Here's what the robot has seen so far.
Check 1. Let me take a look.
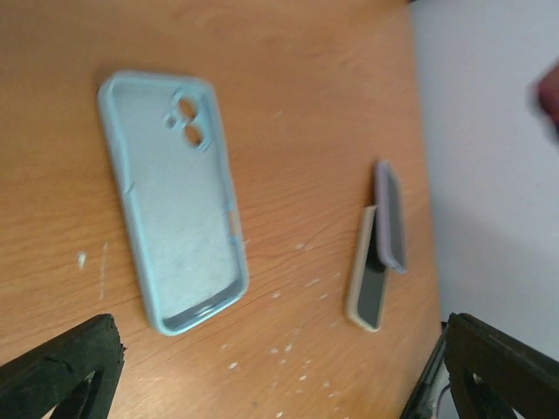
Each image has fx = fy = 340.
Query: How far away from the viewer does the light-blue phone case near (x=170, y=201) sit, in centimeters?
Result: about 21.2 cm
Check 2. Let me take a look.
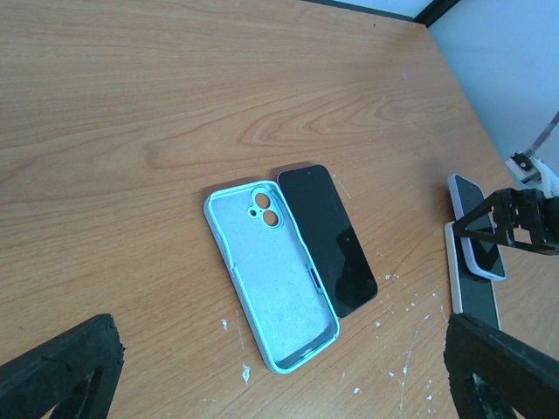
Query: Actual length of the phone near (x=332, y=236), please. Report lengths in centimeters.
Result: about 14.4 cm
